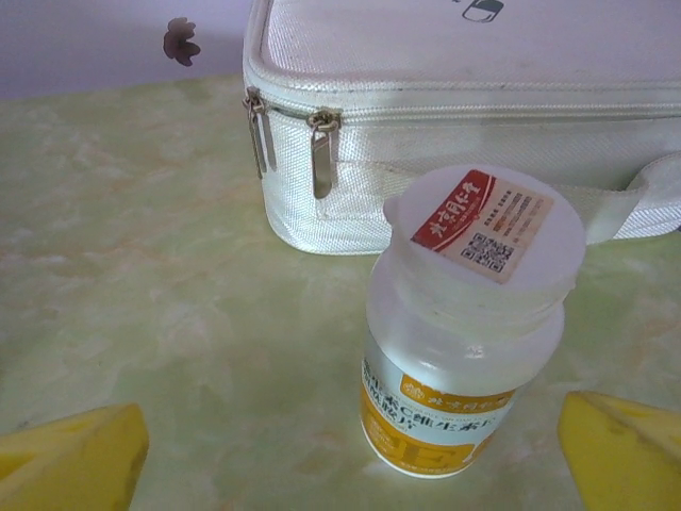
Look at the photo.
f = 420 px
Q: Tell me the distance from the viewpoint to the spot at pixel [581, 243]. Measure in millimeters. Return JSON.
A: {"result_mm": 83}
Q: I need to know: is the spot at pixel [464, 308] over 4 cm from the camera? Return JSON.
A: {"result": true}
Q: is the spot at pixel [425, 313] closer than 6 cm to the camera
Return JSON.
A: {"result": false}
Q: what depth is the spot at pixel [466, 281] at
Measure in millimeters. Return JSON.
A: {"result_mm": 77}
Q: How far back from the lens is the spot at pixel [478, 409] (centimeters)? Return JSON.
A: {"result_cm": 10}
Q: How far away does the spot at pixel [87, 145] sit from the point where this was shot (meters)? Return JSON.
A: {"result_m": 0.30}
